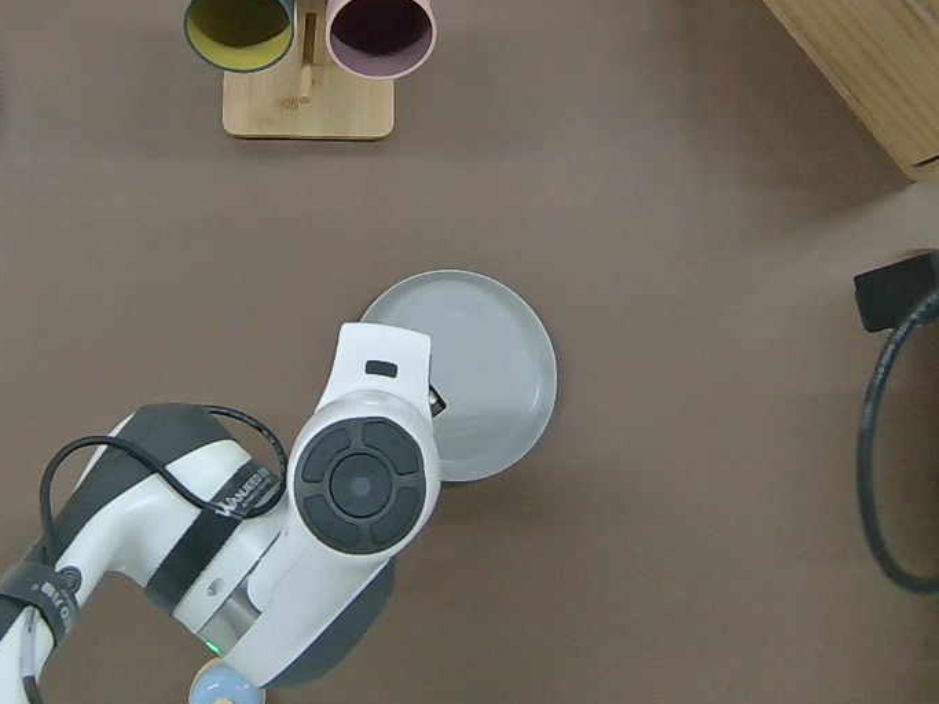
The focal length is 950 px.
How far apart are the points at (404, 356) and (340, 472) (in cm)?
16.6
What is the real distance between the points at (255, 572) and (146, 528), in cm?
6.4
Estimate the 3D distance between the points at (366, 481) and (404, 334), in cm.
17.6
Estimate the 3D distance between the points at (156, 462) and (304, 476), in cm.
9.2
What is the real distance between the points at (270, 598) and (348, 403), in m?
0.11
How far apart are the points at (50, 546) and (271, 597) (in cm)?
11.7
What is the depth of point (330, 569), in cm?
49.0
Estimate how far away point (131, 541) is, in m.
0.52
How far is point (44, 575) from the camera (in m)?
0.47
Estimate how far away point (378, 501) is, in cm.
48.5
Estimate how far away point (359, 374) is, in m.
0.64
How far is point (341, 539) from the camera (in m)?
0.48
